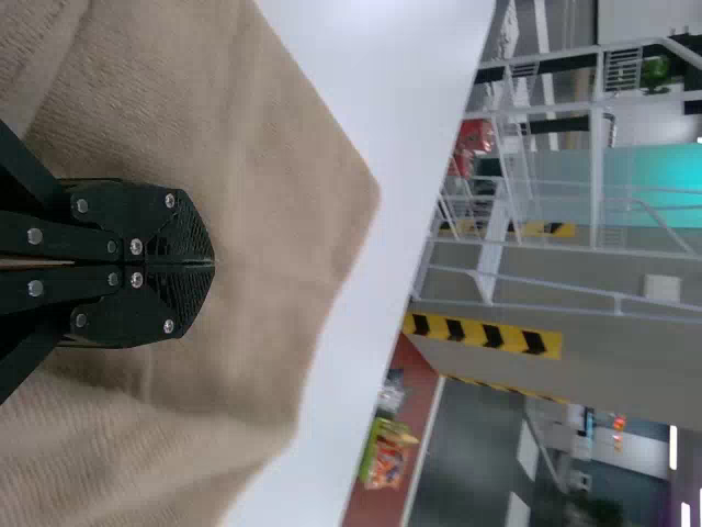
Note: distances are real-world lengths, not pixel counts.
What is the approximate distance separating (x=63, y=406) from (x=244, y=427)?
106 millimetres

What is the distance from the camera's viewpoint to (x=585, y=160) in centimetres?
233.3

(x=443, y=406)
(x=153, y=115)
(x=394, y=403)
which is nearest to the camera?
(x=153, y=115)

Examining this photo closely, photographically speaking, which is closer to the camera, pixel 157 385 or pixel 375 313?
pixel 157 385

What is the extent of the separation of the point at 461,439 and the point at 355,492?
5.573 ft

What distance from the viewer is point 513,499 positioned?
18.567ft

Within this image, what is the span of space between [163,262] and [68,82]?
0.283ft

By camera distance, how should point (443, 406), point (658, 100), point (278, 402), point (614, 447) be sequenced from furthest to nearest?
1. point (614, 447)
2. point (443, 406)
3. point (658, 100)
4. point (278, 402)

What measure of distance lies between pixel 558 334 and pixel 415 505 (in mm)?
1559

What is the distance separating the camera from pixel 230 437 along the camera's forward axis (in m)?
0.227

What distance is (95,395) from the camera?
0.534 ft

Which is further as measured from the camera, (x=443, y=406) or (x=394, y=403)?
(x=443, y=406)

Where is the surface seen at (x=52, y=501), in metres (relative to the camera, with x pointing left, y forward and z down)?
(0.112, 0.158, 0.089)

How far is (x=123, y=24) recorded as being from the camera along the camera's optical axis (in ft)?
0.588

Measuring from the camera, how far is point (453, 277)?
230.4 cm

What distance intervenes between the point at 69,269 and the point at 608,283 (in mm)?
2236

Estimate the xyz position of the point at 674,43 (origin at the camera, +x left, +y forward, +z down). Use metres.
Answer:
(-0.892, 1.202, -0.612)

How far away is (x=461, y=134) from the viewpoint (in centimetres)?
148.0

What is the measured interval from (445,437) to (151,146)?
3.337m

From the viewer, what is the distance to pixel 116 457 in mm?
166

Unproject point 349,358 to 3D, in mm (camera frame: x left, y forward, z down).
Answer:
(6, 392, 89)

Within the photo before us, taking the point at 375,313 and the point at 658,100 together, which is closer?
the point at 375,313

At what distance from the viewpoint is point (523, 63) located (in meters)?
1.412
